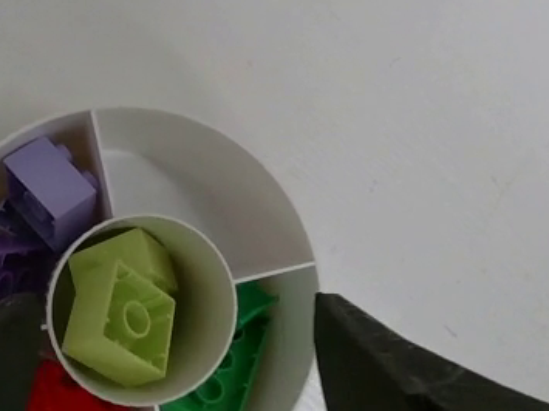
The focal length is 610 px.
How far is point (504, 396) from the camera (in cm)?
8.2
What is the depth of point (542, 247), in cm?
37.9
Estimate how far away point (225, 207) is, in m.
0.291
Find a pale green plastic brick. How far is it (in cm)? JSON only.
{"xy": [121, 320], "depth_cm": 20.2}
